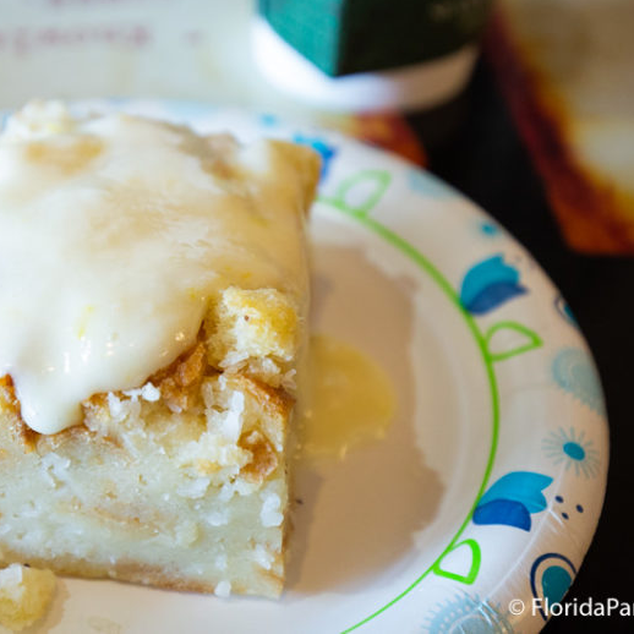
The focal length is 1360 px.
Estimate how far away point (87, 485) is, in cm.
29.9
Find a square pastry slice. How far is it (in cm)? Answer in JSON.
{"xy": [105, 359], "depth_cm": 28.6}
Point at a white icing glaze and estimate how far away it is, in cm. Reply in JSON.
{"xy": [96, 260], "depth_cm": 29.8}
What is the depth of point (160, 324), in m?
0.29
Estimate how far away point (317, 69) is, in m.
0.44
